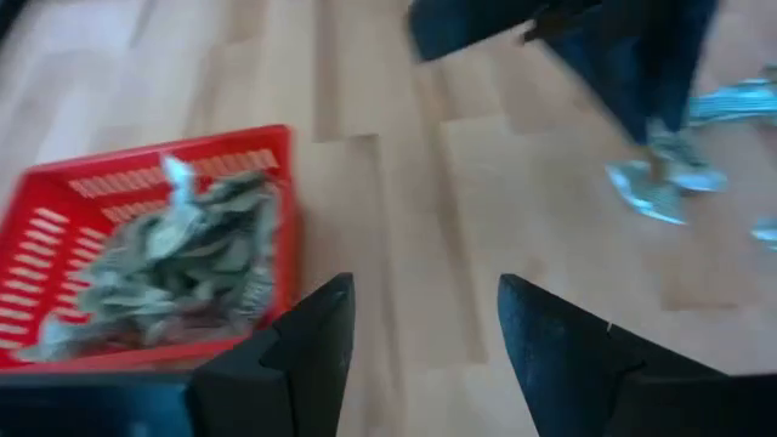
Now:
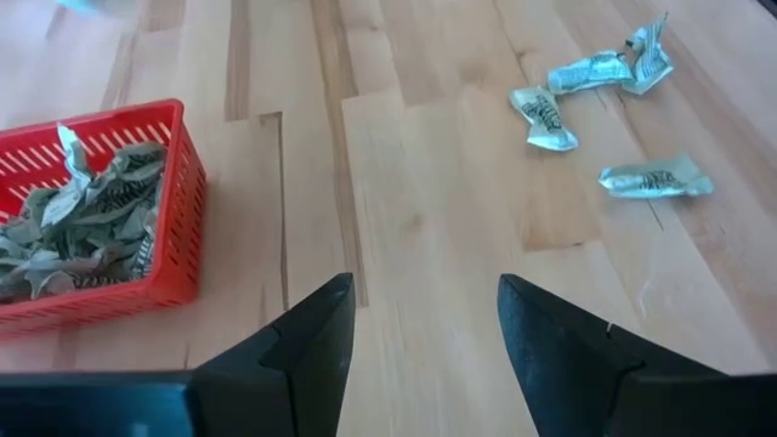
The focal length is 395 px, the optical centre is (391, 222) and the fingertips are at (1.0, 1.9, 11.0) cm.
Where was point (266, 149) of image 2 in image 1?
[360, 175]
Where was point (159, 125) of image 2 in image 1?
[264, 152]
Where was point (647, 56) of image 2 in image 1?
out of view
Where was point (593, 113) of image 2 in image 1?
[733, 148]
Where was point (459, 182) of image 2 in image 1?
[581, 225]
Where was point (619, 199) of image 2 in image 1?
[770, 250]
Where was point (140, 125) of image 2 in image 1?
[244, 151]
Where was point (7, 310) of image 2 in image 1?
[122, 358]
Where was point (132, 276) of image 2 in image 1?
[234, 316]
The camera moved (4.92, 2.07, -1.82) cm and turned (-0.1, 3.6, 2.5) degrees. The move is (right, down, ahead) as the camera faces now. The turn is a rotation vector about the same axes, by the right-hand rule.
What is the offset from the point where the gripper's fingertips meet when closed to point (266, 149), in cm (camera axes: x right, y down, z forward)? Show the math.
Match in image 1: (360, 175)
Lens distortion: small
Corrected for the turn = (360, 175) rotated by (0.1, -3.6, -2.5) degrees = (333, 176)
Disparity in x = 333 - 266 = 67 px
Pixels from centre = 333 - 391 = -58 px
Depth = (focal length · move right - pixels from centre · move ahead) / disparity = (395 · 4.92 - (-58) · (-1.82)) / 67 = (1943.4 - 105.56) / 67 = 1837.84 / 67 = 27.4 cm
Right of the camera = (x - centre x) · depth / focal length = (266 - 391) · 27.4 / 395 = -8.7 cm
Down from the camera = (y - centre y) · depth / focal length = (149 - 222) · 27.4 / 395 = -5.1 cm
Offset = (right, down, depth) - fingertips = (-8.7, -5.1, 27.4) - (1.0, 1.9, 11.0) = (-9.7, -7.0, 16.4) cm
Between the fingers? no
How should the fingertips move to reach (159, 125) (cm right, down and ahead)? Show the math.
Match in image 1: (264, 152)
Lens distortion: small
Corrected for the turn = (264, 152) rotated by (0.1, -3.6, -2.5) degrees = (233, 156)
Disparity in x = 233 - 159 = 74 px
Pixels from centre = 233 - 391 = -158 px
Depth = (focal length · move right - pixels from centre · move ahead) / disparity = (395 · 4.92 - (-158) · (-1.82)) / 74 = (1943.4 - 287.56) / 74 = 1655.84 / 74 = 22.4 cm
Right of the camera ≈ -13.4 cm
Down from the camera ≈ -5.5 cm
Offset = (right, down, depth) - fingertips = (-13.4, -5.5, 22.4) - (1.0, 1.9, 11.0) = (-14.4, -7.4, 11.4) cm
Between the fingers? no
